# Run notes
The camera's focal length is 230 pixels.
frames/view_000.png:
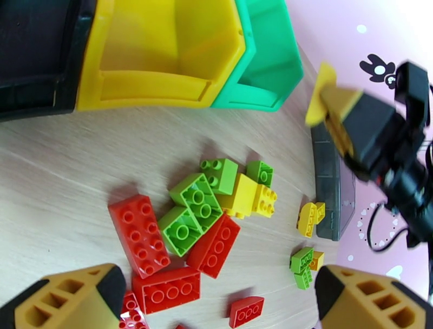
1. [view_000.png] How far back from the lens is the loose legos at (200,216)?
about 20.7 centimetres
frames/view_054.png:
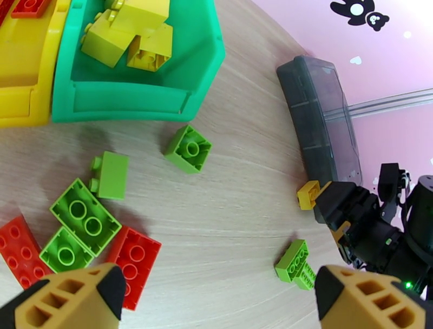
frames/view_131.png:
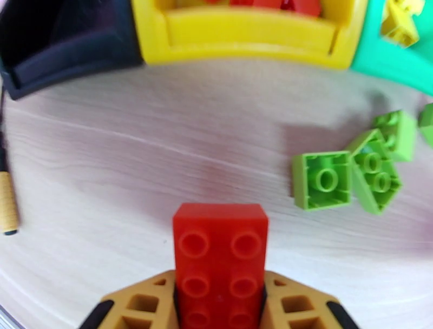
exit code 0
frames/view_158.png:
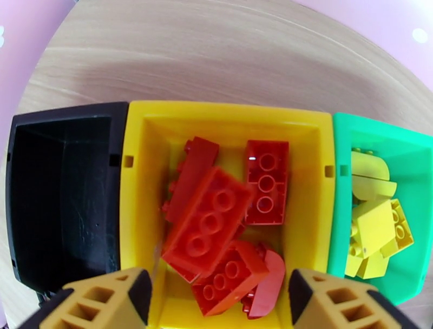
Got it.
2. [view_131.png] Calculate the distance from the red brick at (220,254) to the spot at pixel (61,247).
about 14.7 centimetres
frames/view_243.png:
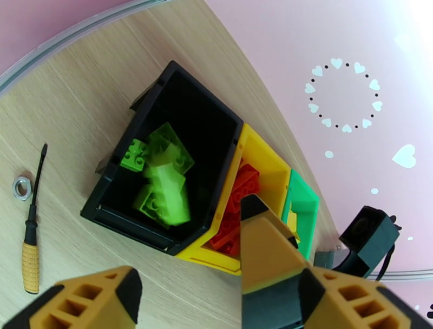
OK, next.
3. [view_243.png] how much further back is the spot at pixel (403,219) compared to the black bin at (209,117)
about 20.6 centimetres
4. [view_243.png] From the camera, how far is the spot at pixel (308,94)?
about 43.1 centimetres
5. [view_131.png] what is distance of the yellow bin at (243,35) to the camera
about 10.0 centimetres
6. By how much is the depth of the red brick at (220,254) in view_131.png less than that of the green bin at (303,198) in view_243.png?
34.0 centimetres
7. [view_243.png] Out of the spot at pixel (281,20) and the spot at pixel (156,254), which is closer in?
the spot at pixel (156,254)
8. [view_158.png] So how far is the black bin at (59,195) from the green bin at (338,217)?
about 24.6 centimetres
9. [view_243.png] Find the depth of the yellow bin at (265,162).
about 34.0 centimetres
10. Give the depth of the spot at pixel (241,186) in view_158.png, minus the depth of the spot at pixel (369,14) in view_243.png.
-10.7 centimetres
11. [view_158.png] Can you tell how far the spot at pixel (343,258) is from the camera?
about 11.2 centimetres
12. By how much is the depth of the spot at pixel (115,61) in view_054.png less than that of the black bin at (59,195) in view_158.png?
2.8 centimetres
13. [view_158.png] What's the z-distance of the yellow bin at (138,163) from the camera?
about 11.8 centimetres
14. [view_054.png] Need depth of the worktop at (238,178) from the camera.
about 26.5 centimetres
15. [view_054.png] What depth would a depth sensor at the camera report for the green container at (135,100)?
about 14.9 centimetres
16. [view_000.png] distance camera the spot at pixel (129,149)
about 18.0 centimetres
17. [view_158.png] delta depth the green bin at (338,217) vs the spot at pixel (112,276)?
about 3.9 centimetres
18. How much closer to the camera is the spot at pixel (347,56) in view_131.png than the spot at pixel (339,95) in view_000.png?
6.6 centimetres
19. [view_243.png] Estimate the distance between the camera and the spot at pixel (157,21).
about 29.9 centimetres
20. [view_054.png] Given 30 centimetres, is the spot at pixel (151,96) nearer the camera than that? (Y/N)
Y
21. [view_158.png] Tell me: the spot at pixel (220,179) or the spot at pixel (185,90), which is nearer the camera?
the spot at pixel (220,179)
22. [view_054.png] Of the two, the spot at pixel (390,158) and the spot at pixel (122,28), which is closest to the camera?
the spot at pixel (122,28)
